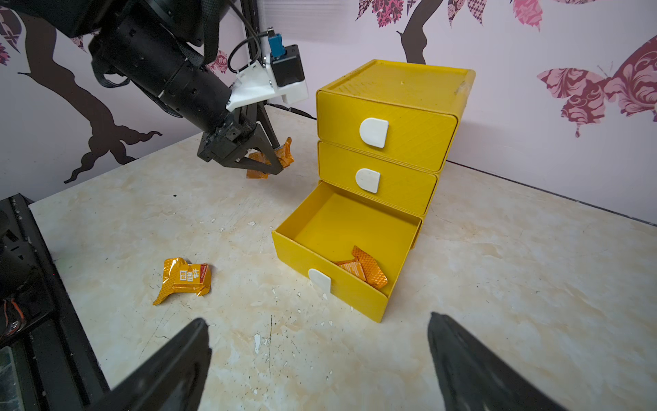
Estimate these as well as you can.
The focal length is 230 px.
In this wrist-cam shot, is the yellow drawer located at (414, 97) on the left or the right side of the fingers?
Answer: Right
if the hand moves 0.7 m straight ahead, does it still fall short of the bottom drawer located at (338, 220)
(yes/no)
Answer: No
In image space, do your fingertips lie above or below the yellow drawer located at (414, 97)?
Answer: Below
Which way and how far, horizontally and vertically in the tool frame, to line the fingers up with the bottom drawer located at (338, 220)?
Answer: Right 0.032 m / down 0.151 m
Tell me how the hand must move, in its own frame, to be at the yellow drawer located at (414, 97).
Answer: Right 0.123 m / up 0.062 m / forward 0.272 m
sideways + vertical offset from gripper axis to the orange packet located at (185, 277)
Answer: Left 0.205 m / down 0.167 m
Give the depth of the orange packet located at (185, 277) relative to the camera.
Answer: 0.346 m
